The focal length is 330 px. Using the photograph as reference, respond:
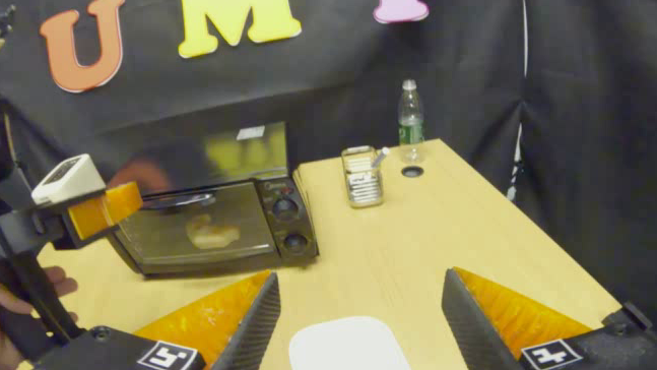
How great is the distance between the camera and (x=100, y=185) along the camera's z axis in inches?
29.45

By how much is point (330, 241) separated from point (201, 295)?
26.1 centimetres

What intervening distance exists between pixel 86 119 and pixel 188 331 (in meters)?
1.020

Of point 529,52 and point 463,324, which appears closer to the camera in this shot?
point 463,324

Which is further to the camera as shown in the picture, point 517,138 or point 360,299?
point 517,138

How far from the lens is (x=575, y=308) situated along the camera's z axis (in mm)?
332

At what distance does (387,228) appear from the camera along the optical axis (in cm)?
59.5

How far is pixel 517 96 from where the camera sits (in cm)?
99.9

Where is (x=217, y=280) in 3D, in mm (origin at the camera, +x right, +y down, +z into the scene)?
(-200, 196, 539)

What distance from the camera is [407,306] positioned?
1.409 feet

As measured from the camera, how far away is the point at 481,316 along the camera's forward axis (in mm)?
96

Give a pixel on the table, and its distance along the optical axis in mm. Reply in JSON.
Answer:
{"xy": [415, 236], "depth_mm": 561}

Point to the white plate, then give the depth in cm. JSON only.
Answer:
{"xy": [351, 358], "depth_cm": 36.0}

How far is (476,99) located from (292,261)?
861 millimetres

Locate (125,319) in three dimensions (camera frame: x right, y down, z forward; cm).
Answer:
(-36.7, 28.3, 45.1)

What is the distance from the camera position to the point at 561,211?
93.4 centimetres

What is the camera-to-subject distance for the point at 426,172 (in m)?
0.747

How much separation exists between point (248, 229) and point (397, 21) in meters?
0.787

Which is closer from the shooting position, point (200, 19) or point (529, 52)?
point (200, 19)
